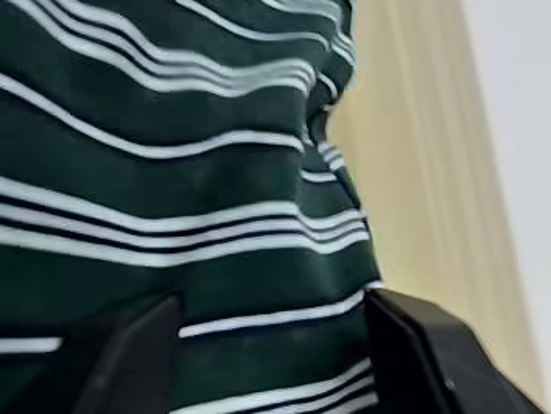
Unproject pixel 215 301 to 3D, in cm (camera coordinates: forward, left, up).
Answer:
(10.5, 1.4, -2.1)

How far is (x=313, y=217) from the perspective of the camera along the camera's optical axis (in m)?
0.136

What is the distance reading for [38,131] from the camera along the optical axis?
0.304ft

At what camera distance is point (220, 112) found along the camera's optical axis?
0.130 m

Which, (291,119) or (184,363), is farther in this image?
(291,119)

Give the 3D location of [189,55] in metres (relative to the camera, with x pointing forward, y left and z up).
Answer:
(0.131, 0.023, 0.040)

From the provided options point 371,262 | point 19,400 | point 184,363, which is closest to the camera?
point 19,400

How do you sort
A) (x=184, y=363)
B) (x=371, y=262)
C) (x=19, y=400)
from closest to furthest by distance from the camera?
(x=19, y=400) < (x=184, y=363) < (x=371, y=262)

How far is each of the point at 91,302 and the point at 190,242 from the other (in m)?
0.028

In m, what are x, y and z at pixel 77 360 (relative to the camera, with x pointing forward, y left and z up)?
(0.067, 0.030, -0.023)

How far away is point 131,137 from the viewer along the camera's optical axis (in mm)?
110

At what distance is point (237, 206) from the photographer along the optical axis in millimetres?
119

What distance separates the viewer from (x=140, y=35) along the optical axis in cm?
12.2

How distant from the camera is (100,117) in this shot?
0.347 feet

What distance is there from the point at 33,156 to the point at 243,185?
50 millimetres

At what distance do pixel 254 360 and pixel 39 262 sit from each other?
0.050m

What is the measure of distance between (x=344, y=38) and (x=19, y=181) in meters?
0.137

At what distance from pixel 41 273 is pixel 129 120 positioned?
0.043 meters

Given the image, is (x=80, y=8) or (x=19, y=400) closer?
(x=19, y=400)

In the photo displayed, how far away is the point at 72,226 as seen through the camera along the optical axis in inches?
3.64

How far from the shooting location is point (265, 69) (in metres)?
0.149

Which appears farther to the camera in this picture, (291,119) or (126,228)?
(291,119)
